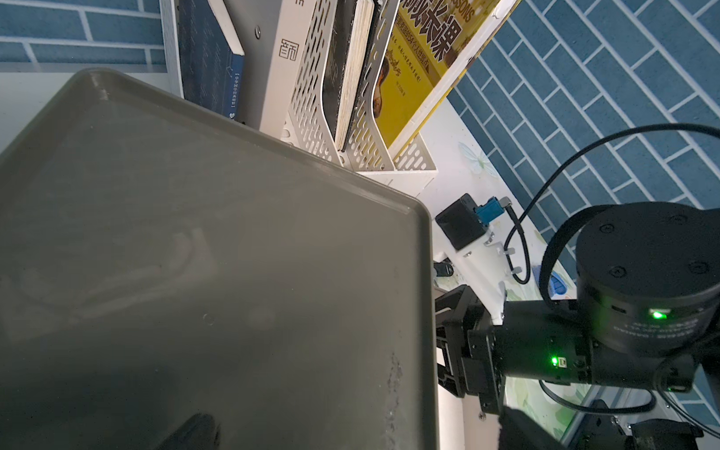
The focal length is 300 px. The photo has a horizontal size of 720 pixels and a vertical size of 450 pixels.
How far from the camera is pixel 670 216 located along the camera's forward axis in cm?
15.7

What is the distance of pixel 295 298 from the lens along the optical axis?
0.137 metres

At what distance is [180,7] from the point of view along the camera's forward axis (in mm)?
298

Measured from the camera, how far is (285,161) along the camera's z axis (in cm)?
17.4

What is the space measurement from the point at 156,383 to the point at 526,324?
23.0 centimetres

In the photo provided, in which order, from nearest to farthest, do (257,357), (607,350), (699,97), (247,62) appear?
1. (257,357)
2. (607,350)
3. (247,62)
4. (699,97)

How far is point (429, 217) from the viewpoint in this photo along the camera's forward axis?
197mm

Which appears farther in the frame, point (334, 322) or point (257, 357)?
point (334, 322)

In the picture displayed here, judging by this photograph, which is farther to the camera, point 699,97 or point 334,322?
point 699,97

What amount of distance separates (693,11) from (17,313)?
2.627 feet

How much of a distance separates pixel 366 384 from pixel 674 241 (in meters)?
0.163

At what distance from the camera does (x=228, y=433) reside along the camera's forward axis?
0.103 metres

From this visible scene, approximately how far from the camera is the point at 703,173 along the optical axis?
50.2cm

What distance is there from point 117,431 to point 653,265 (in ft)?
0.757

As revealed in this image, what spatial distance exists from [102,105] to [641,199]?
775 mm

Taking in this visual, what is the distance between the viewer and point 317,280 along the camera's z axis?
0.480ft

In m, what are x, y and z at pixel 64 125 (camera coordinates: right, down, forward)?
(-0.126, -0.040, 0.129)

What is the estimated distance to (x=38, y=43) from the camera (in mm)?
376

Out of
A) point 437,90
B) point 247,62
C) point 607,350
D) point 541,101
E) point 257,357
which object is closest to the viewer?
point 257,357

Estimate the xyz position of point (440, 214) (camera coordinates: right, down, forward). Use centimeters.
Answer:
(6.2, -0.6, 23.1)

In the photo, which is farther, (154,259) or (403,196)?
(403,196)

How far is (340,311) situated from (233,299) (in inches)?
1.94

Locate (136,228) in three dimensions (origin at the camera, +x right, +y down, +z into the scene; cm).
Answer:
(-9.4, 0.2, 12.3)
